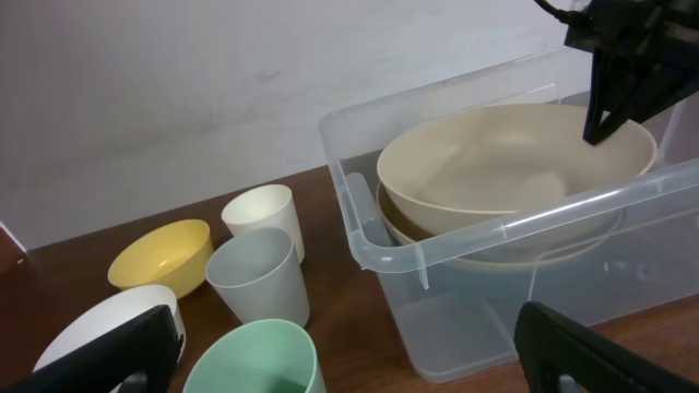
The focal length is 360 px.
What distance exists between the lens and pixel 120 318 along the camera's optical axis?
354 millimetres

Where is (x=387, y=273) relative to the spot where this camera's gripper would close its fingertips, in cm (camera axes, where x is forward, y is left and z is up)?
(9.3, -2.0, -0.7)

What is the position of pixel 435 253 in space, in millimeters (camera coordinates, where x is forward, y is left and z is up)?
(172, -41, -27)

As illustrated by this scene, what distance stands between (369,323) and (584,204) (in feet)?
0.664

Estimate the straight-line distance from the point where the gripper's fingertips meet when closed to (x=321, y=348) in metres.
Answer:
0.230

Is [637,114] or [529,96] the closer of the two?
[637,114]

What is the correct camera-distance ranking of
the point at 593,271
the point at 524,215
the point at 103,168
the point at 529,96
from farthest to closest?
the point at 103,168 > the point at 529,96 > the point at 593,271 > the point at 524,215

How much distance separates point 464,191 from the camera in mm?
378

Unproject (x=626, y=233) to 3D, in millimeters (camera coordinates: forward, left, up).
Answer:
(205, -161, -21)

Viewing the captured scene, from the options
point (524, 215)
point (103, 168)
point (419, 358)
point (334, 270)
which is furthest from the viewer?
point (103, 168)

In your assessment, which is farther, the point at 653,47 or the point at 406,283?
the point at 653,47

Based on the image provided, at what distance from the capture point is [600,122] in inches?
11.19

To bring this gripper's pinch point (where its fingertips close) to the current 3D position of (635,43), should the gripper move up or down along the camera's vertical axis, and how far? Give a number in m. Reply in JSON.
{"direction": "up", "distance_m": 0.139}

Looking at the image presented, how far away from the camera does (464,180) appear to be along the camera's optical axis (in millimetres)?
380

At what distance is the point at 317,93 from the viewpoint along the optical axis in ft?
1.883

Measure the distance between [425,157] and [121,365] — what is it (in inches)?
13.39

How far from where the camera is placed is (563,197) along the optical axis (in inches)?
12.81

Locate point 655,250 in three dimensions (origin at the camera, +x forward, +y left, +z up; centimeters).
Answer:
(22.0, -19.1, -3.3)

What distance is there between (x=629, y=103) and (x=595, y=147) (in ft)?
0.199

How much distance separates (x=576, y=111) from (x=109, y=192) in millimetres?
694

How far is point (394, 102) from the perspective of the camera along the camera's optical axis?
0.392 metres

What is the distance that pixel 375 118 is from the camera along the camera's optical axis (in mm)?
395

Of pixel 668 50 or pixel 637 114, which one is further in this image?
pixel 637 114

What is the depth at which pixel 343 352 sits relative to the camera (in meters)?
0.294

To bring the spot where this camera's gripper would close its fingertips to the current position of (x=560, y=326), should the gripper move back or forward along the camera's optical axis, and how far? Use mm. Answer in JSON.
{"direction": "back", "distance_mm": 18}

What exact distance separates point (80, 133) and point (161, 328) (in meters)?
0.628

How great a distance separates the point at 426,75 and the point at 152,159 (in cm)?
47.8
